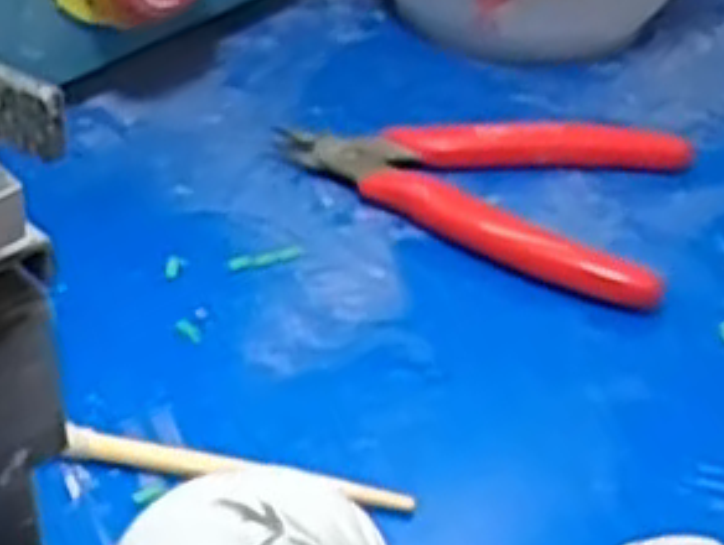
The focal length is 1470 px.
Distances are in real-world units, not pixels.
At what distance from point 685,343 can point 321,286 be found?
101mm

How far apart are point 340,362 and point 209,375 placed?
0.035 m

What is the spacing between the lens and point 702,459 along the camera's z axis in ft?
1.214

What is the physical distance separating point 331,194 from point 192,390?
3.48 inches

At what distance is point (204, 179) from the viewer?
44.3cm

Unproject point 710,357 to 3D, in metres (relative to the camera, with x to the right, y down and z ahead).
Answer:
(0.094, 0.023, 0.400)

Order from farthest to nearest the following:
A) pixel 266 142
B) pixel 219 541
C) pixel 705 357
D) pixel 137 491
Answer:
pixel 266 142 → pixel 705 357 → pixel 137 491 → pixel 219 541

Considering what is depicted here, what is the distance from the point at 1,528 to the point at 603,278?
0.647ft

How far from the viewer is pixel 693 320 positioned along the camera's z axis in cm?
41.0

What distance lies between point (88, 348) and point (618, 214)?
6.42 inches

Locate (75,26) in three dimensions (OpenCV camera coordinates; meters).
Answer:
(-0.086, -0.074, 0.438)

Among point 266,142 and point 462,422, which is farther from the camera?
point 266,142

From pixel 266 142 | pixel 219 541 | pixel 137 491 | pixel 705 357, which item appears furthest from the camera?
pixel 266 142

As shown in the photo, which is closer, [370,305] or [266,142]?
[370,305]

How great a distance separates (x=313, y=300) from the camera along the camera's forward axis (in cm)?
40.7

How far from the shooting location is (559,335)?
0.402 meters

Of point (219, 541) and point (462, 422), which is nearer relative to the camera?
point (219, 541)

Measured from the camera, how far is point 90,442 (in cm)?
35.6

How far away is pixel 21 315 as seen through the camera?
0.241m

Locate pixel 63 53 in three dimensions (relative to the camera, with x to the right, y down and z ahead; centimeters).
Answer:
(-9.0, -6.6, 43.7)

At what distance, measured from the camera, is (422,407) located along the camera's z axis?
0.378 metres

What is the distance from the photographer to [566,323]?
40.5 centimetres

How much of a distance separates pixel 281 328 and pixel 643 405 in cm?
9.8
